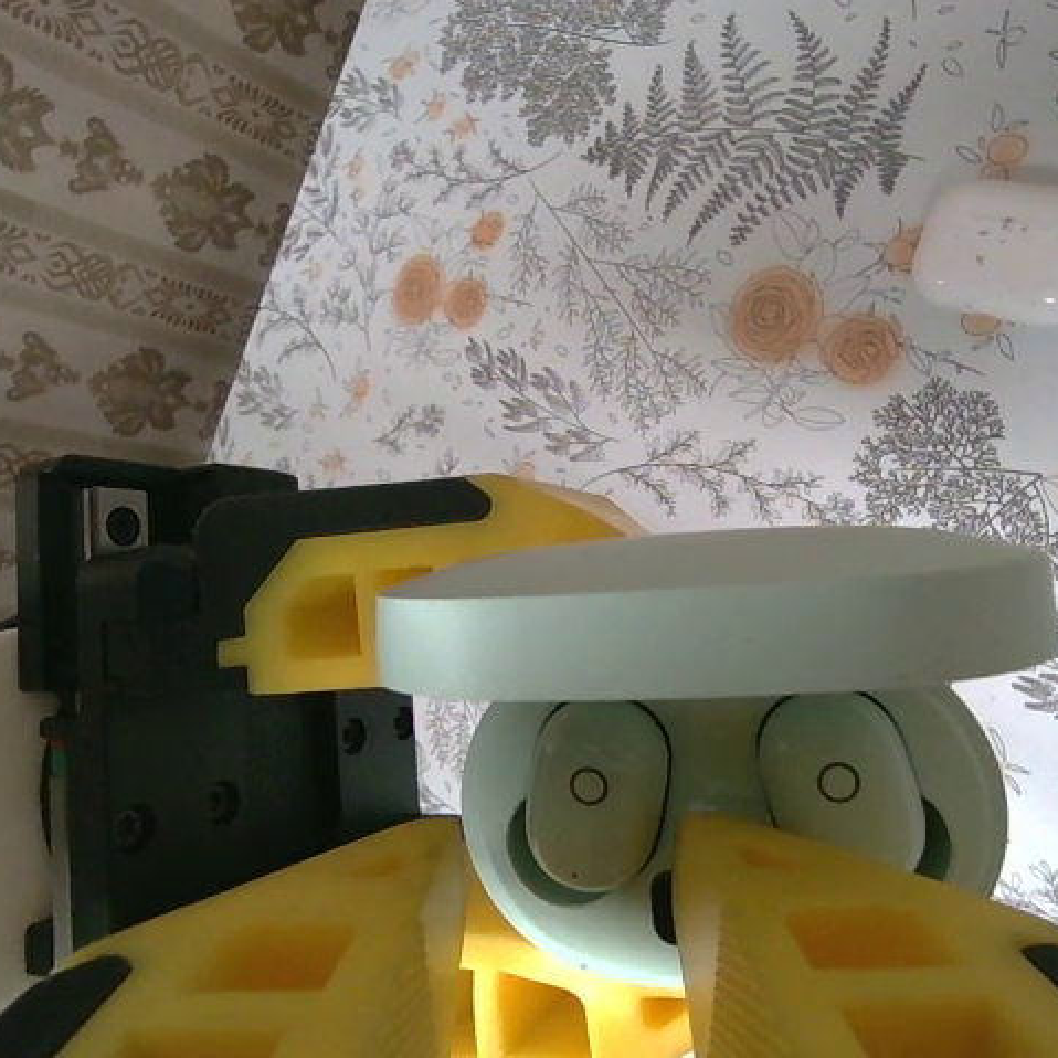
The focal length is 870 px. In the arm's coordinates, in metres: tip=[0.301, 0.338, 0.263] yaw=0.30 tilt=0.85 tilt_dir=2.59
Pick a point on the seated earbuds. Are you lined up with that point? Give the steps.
Seated earbuds: at (595, 789)
Spot straight below the gripper: (569, 855)
Offset right in the picture ≈ 0.003 m
Offset up in the picture ≈ 0.007 m
Picture right, in the arm's axes = (cos(yaw), sin(yaw)) = (cos(0.30), sin(0.30)) = (0.955, 0.296)
Picture up, in the arm's axes = (-sin(yaw), cos(yaw)) = (-0.296, 0.955)
Move = offset right * picture right + offset up * picture up = 0.003 * (0.955, 0.296) + 0.007 * (-0.296, 0.955) = (0.001, 0.008) m
Goal = tip + move = (0.301, 0.338) + (0.001, 0.008) = (0.302, 0.346) m
Distance to move = sqrt(0.001^2 + 0.008^2) = 0.008 m
Lined up (within 0.02 m)? 0.008 < 0.02, so yes
